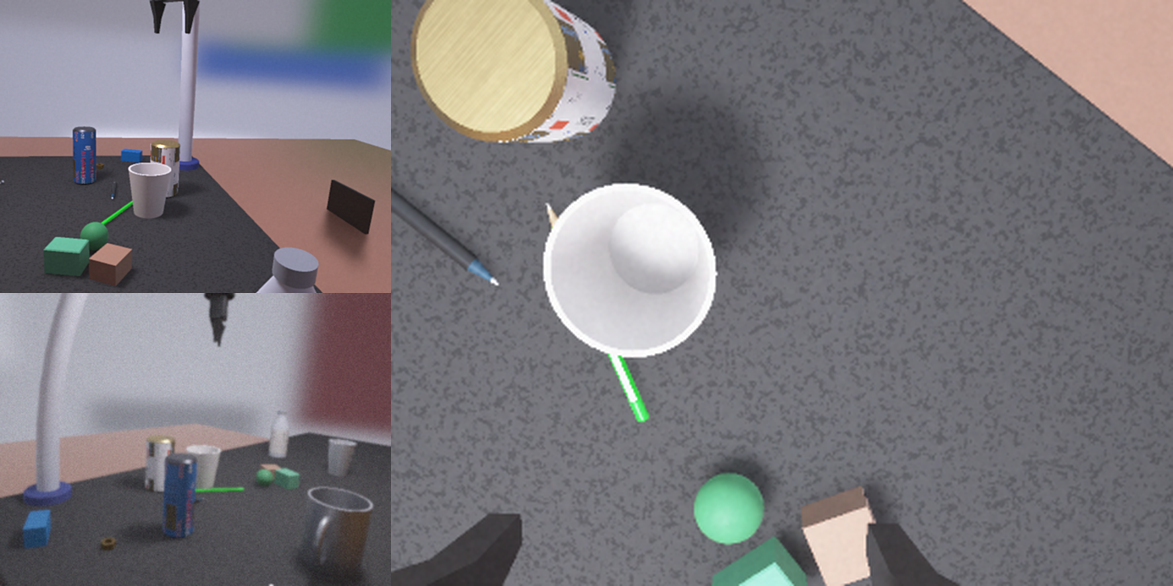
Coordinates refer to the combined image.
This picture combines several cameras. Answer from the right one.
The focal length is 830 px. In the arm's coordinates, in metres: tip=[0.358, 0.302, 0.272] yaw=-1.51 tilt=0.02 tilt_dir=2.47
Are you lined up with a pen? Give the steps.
Pen: at (421, 223)
Going straight down, the gripper lands at: (745, 267)
Error right in the picture ≈ -0.185 m
Error up in the picture ≈ 0.021 m
Picture right, in the arm's axes = (cos(yaw), sin(yaw)) = (cos(-1.51), sin(-1.51)) = (0.061, -0.998)
Picture up, in the arm's axes = (-sin(yaw), cos(yaw)) = (0.998, 0.061)
Move = error right * picture right + error up * picture up = -0.185 * (0.061, -0.998) + 0.021 * (0.998, 0.061) = (0.010, 0.186) m
Goal = tip + move = (0.358, 0.302) + (0.010, 0.186) = (0.368, 0.488) m
Length of the move = sqrt(0.010^2 + 0.186^2) = 0.186 m
Lined up (within 0.02 m)? 0.186 >= 0.02, so no
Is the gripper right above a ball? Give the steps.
Ball: at (727, 508)
Going straight down, the gripper lands at: (745, 267)
Error right in the picture ≈ -0.005 m
Error up in the picture ≈ -0.136 m
Picture right, in the arm's axes = (cos(yaw), sin(yaw)) = (cos(-1.51), sin(-1.51)) = (0.061, -0.998)
Picture up, in the arm's axes = (-sin(yaw), cos(yaw)) = (0.998, 0.061)
Move = error right * picture right + error up * picture up = -0.005 * (0.061, -0.998) + (-0.136) * (0.998, 0.061) = (-0.136, -0.003) m
Goal = tip + move = (0.358, 0.302) + (-0.136, -0.003) = (0.222, 0.299) m
Length of the move = sqrt((-0.136)^2 + (-0.003)^2) = 0.136 m
Lined up (within 0.02 m)? 0.136 >= 0.02, so no
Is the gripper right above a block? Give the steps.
Block: at (839, 535)
Going straight down, the gripper lands at: (745, 267)
Error right in the picture ≈ 0.062 m
Error up in the picture ≈ -0.156 m
Picture right, in the arm's axes = (cos(yaw), sin(yaw)) = (cos(-1.51), sin(-1.51)) = (0.061, -0.998)
Picture up, in the arm's axes = (-sin(yaw), cos(yaw)) = (0.998, 0.061)
Move = error right * picture right + error up * picture up = 0.062 * (0.061, -0.998) + (-0.156) * (0.998, 0.061) = (-0.152, -0.071) m
Goal = tip + move = (0.358, 0.302) + (-0.152, -0.071) = (0.206, 0.231) m
Length of the move = sqrt((-0.152)^2 + (-0.071)^2) = 0.168 m
Lined up (within 0.02 m)? 0.168 >= 0.02, so no
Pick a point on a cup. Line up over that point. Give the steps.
Cup: at (629, 269)
Going straight down, the gripper lands at: (745, 267)
Error right in the picture ≈ -0.066 m
Error up in the picture ≈ -0.004 m
Picture right, in the arm's axes = (cos(yaw), sin(yaw)) = (cos(-1.51), sin(-1.51)) = (0.061, -0.998)
Picture up, in the arm's axes = (-sin(yaw), cos(yaw)) = (0.998, 0.061)
Move = error right * picture right + error up * picture up = -0.066 * (0.061, -0.998) + (-0.004) * (0.998, 0.061) = (-0.008, 0.066) m
Goal = tip + move = (0.358, 0.302) + (-0.008, 0.066) = (0.350, 0.368) m
Length of the move = sqrt((-0.008)^2 + 0.066^2) = 0.066 m
Lined up already (within 0.02 m)? 0.066 >= 0.02, so no
